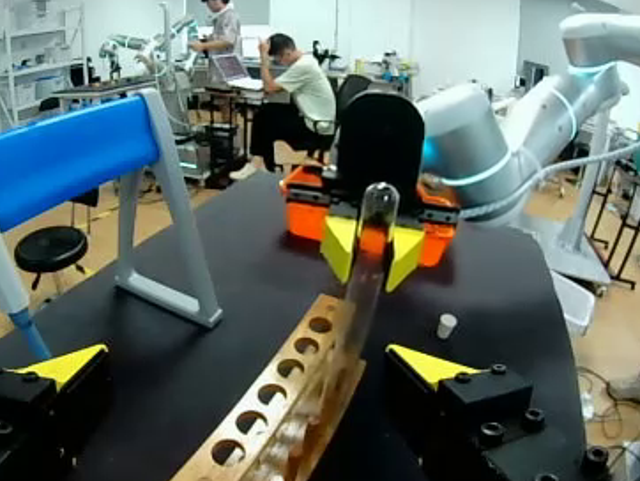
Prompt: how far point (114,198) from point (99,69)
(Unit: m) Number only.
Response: 3.19

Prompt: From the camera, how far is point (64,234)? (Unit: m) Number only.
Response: 1.25

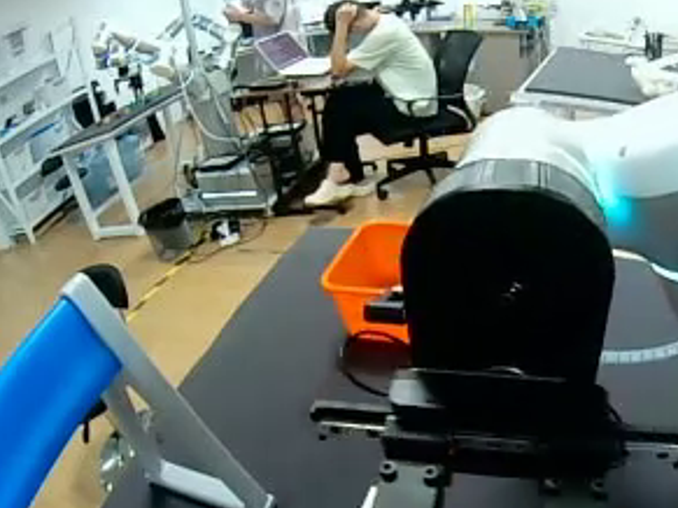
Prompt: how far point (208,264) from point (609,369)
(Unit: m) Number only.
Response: 2.26

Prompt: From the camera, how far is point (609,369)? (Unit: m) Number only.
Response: 0.49

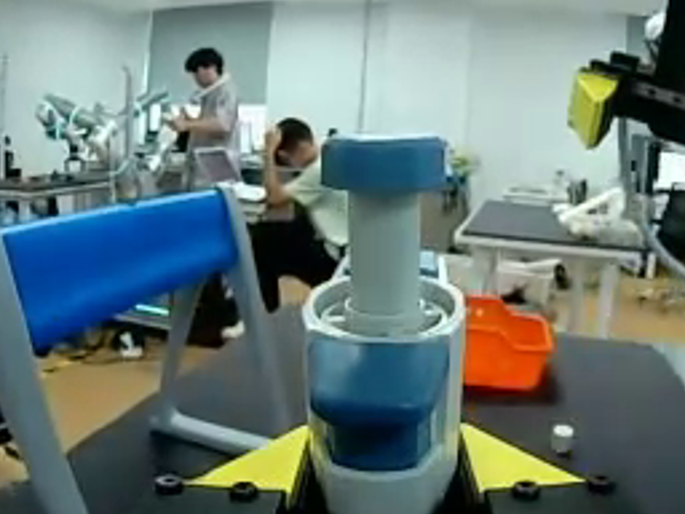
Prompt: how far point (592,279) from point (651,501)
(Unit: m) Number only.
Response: 4.07

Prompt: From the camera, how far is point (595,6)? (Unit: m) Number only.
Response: 4.69

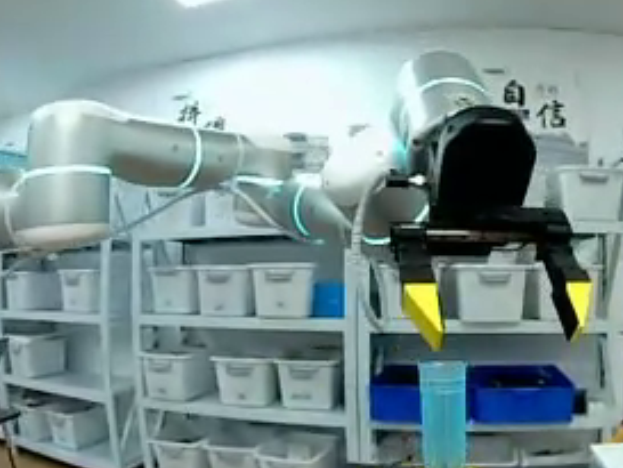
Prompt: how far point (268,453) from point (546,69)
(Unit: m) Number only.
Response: 2.49

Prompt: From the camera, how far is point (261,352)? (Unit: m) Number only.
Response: 2.62

